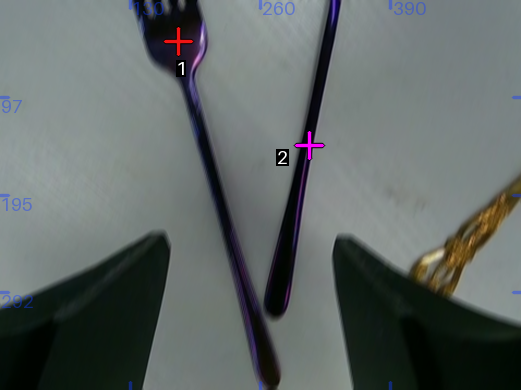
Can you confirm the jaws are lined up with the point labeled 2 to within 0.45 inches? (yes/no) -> No.
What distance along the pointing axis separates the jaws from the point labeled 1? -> 2.6 inches.
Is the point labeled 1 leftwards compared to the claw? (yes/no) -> Yes.
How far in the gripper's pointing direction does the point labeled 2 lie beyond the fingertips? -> 1.9 inches.
